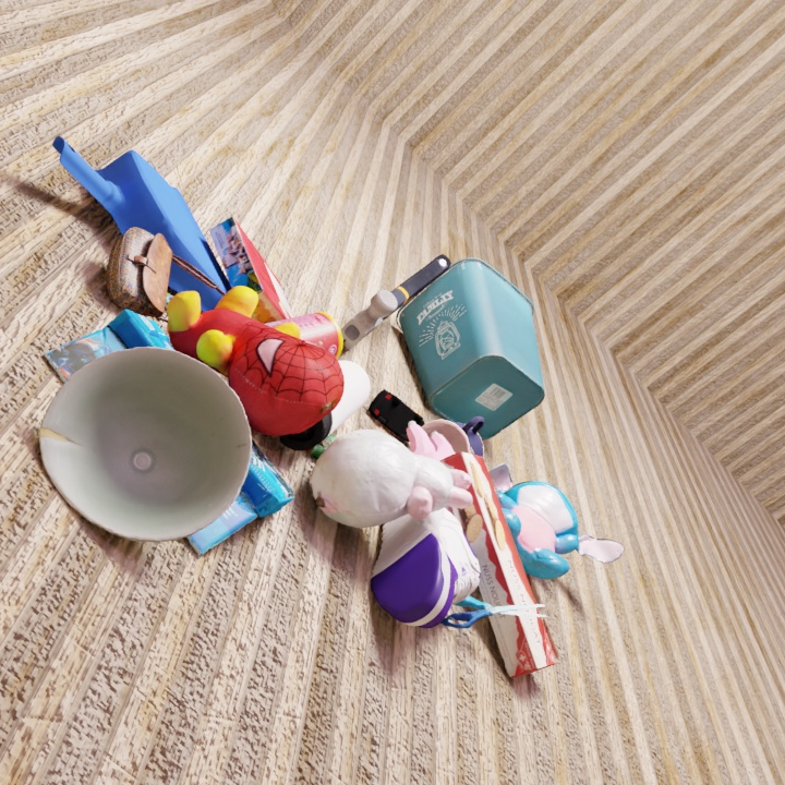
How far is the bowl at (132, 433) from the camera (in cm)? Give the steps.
Edge pixels: (39, 444), (251, 444)
Real span across the view ≈ 18.4 cm
Apparent span = 251 - 39 = 212 px
Focal length ≈ 1000 px
Depth = focal length * real span / apparent span = 1000 * 18.4 / 212 = 86.8 cm
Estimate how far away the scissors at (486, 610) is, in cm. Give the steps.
Edge pixels: (442, 620), (543, 606)
Real span across the view ≈ 11.6 cm
Apparent span = sqrt((543 - 442)^2 + (620 - 606)^2) = 102 px
Depth = focal length * real span / apparent span = 1000 * 11.6 / 102 = 113.7 cm
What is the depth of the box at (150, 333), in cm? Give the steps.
Edge pixels: (92, 331), (244, 526)
Real span across the view ≈ 23.8 cm
Apparent span = sqrt((244 - 92)^2 + (526 - 331)^2) = 247 px
Depth = focal length * real span / apparent span = 1000 * 23.8 / 247 = 96.4 cm
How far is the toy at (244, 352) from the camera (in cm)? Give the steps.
Edge pixels: (179, 292), (310, 428)
Real span across the view ≈ 20.1 cm
Apparent span = sqrt((310 - 179)^2 + (428 - 292)^2) = 189 px
Depth = focal length * real span / apparent span = 1000 * 20.1 / 189 = 106.3 cm
